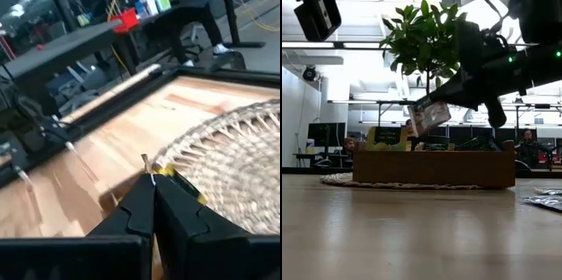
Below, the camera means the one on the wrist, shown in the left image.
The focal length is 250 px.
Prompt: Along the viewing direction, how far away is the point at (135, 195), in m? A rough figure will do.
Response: Roughly 0.08 meters from the viewpoint.

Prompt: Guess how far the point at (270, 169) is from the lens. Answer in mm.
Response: 272 millimeters, roughly.

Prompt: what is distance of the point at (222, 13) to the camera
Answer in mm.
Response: Maybe 3502 millimeters.

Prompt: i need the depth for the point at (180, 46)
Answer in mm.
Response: The depth is 2965 millimeters.

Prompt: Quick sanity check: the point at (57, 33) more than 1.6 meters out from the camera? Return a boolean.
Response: True

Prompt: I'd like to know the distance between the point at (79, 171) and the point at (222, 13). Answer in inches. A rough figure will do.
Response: Roughly 149 inches in a straight line.

